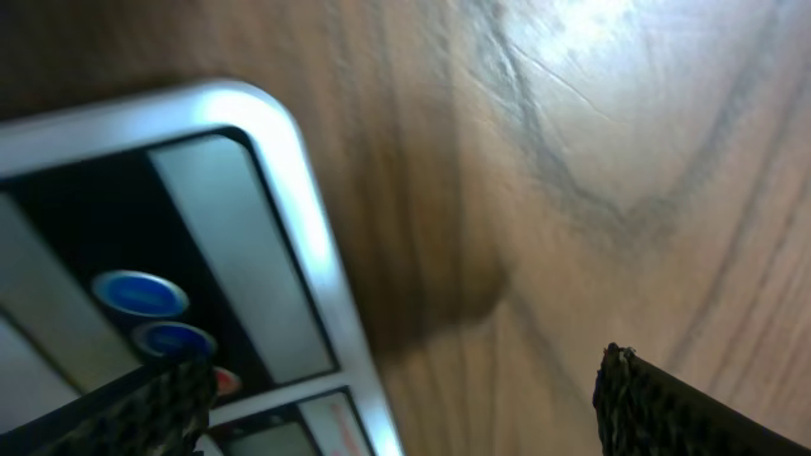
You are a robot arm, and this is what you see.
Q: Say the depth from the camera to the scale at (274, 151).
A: ~7.7 centimetres
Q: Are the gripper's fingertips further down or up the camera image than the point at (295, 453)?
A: up
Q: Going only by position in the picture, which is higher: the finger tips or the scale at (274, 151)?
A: the scale at (274, 151)
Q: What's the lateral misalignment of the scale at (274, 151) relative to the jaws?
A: 2.4 centimetres left
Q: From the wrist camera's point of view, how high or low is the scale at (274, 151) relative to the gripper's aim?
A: 5.1 centimetres up
